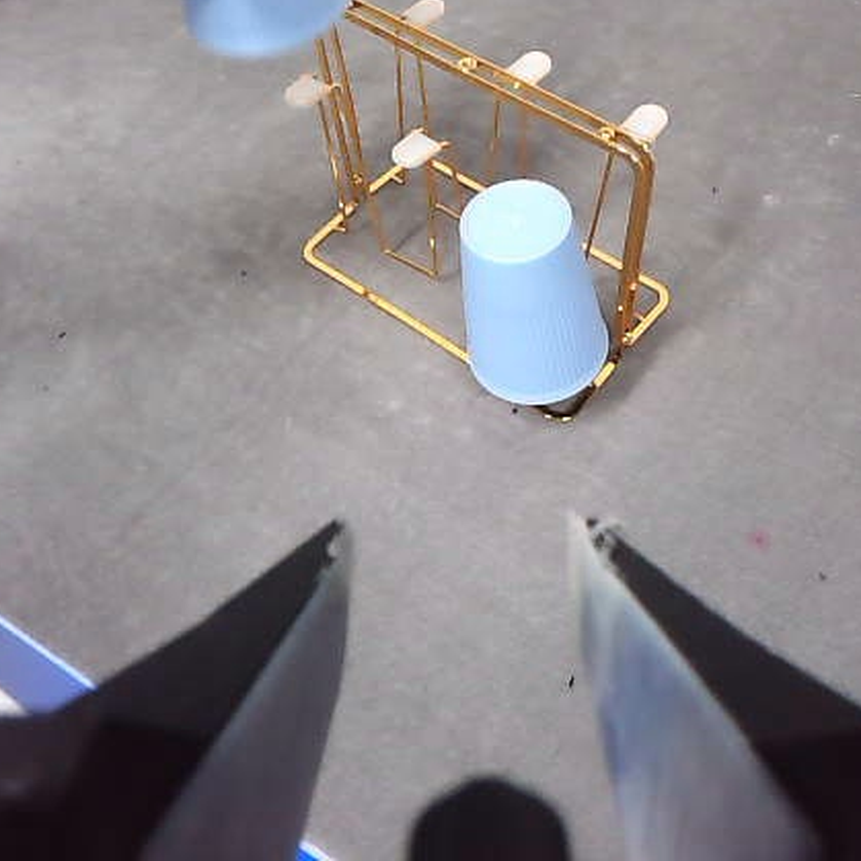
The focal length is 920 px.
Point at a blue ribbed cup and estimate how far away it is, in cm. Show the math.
Location: (535, 331)
Edges: (491, 188), (554, 400)
Size in the image = √((554 - 491)² + (400 - 188)²) = 221 px
Actual size ≈ 11.9 cm
Distance from the camera = focal length × actual size / size in the image = 920 × 11.9 / 221 = 49.5 cm
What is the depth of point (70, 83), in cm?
73.7
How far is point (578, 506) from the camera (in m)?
0.524
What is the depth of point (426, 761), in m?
0.451
